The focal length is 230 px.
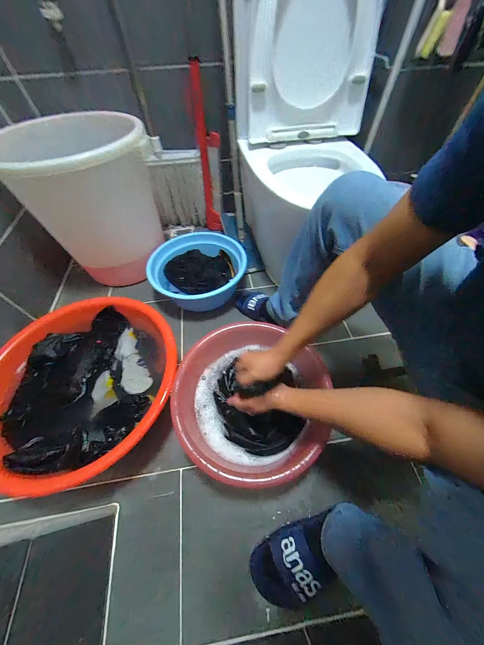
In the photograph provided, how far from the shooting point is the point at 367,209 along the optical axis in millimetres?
424

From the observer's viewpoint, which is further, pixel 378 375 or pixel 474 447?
pixel 378 375

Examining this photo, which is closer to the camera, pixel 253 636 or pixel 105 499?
pixel 253 636

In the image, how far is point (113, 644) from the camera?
1.443 feet

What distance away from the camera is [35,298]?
36.83 inches

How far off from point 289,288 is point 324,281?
0.980ft

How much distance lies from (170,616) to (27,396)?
610 millimetres

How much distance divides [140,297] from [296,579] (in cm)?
106.7

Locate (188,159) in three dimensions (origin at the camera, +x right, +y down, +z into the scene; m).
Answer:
(-0.244, -0.749, 1.035)

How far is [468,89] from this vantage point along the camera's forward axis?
0.78 metres

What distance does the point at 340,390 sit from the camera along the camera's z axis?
1.378 ft

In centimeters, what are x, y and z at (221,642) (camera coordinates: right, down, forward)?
(-4.0, 62.7, 44.1)

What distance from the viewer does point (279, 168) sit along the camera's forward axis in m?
0.85

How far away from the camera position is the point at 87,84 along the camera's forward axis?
92.8cm

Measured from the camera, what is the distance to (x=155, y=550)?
0.53 m

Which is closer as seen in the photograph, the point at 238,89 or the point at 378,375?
the point at 378,375

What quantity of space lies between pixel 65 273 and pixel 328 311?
1.10 meters

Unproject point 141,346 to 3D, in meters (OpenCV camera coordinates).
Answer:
(-0.316, 0.076, 0.709)

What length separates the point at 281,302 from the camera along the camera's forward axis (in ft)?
2.42

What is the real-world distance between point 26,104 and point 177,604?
5.679ft

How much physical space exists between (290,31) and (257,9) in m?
0.14

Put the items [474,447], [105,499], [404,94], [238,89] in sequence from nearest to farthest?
[474,447] → [105,499] → [404,94] → [238,89]

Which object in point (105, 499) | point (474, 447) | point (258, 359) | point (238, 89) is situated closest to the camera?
point (474, 447)
